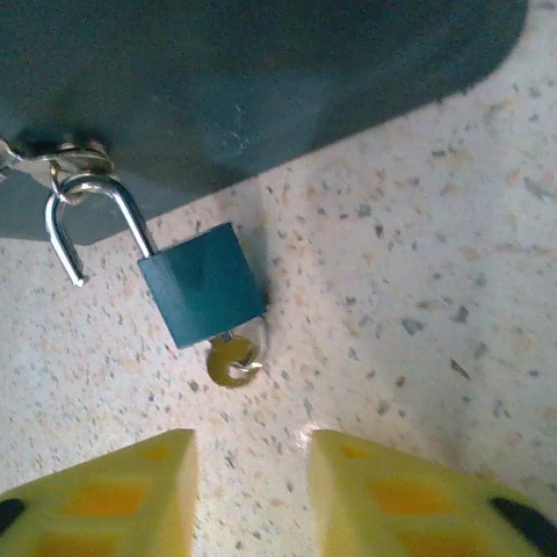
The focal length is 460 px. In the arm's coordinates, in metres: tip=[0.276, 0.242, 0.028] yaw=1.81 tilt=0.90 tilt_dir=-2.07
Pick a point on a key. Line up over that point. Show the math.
Key: at (234, 359)
Going straight down, the gripper lands at: (310, 434)
Error right in the image ≈ -0.021 m
Error up in the image ≈ 0.018 m
Image right, in the arm's axes = (cos(yaw), sin(yaw)) = (cos(1.81), sin(1.81)) = (-0.237, 0.972)
Image up, in the arm's axes = (-sin(yaw), cos(yaw)) = (-0.972, -0.237)
Move = error right × image right + error up × image up = -0.021 × (-0.237, 0.972) + 0.018 × (-0.972, -0.237) = (-0.013, -0.025) m
Target = tip + move = (0.276, 0.242) + (-0.013, -0.025) = (0.263, 0.217) m
Distance to move = √((-0.013)² + (-0.025)²) = 0.028 m
Lined up already (within 0.02 m)? 0.028 ≥ 0.02, so no
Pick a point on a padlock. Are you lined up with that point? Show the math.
Padlock: at (201, 299)
Going straight down, the gripper lands at: (310, 434)
Error right in the image ≈ -0.019 m
Error up in the image ≈ 0.032 m
Image right, in the arm's axes = (cos(yaw), sin(yaw)) = (cos(1.81), sin(1.81)) = (-0.237, 0.972)
Image up, in the arm's axes = (-sin(yaw), cos(yaw)) = (-0.972, -0.237)
Move = error right × image right + error up × image up = -0.019 × (-0.237, 0.972) + 0.032 × (-0.972, -0.237) = (-0.027, -0.026) m
Target = tip + move = (0.276, 0.242) + (-0.027, -0.026) = (0.249, 0.216) m
Distance to move = √((-0.027)² + (-0.026)²) = 0.037 m
Lined up (within 0.02 m)? 0.037 ≥ 0.02, so no
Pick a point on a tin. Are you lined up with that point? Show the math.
Tin: at (223, 81)
Going straight down, the gripper lands at: (310, 434)
Error right in the image ≈ 0.011 m, after correcting for the viewing angle (in raw pixels, the point is left of the landing spot)
Error up in the image ≈ 0.067 m
Image right, in the arm's axes = (cos(yaw), sin(yaw)) = (cos(1.81), sin(1.81)) = (-0.237, 0.972)
Image up, in the arm's axes = (-sin(yaw), cos(yaw)) = (-0.972, -0.237)
Move = error right × image right + error up × image up = 0.011 × (-0.237, 0.972) + 0.067 × (-0.972, -0.237) = (-0.068, -0.005) m
Target = tip + move = (0.276, 0.242) + (-0.068, -0.005) = (0.208, 0.237) m
Distance to move = √((-0.068)² + (-0.005)²) = 0.068 m
Lined up (within 0.02 m)? 0.068 ≥ 0.02, so no
